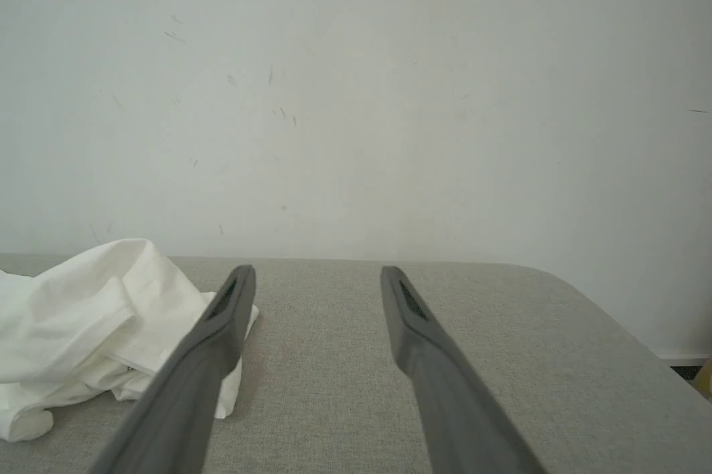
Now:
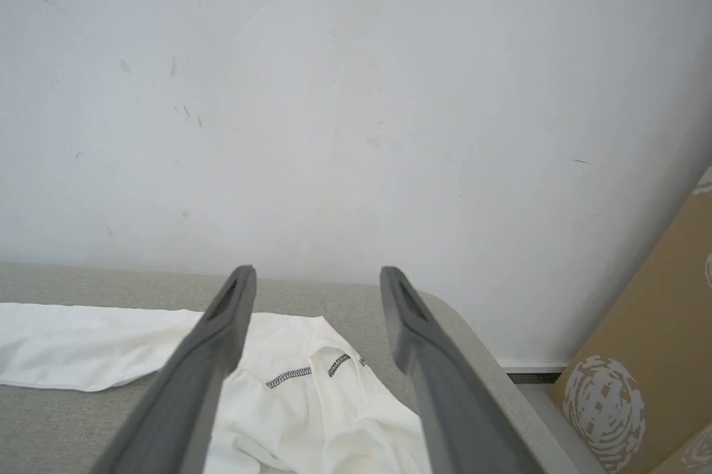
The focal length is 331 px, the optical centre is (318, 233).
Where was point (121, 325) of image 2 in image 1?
hidden
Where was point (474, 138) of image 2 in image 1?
[567, 99]
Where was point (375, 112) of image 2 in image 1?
[457, 87]
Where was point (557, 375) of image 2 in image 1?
[697, 368]
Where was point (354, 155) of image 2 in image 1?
[439, 132]
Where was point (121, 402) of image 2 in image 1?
[253, 342]
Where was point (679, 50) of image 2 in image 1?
out of view
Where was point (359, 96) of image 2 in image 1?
[439, 73]
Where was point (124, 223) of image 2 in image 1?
[232, 219]
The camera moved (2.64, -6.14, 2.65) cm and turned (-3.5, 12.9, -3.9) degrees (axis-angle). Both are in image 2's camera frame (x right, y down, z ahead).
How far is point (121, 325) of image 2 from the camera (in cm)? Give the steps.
Same point in image 1: hidden, so can't triangulate
Depth by eye ≈ 34.4 cm
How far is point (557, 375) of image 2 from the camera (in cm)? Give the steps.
Same point in image 1: (697, 368)
Lens distortion: too large to triangulate
Depth by eye ≈ 80.0 cm
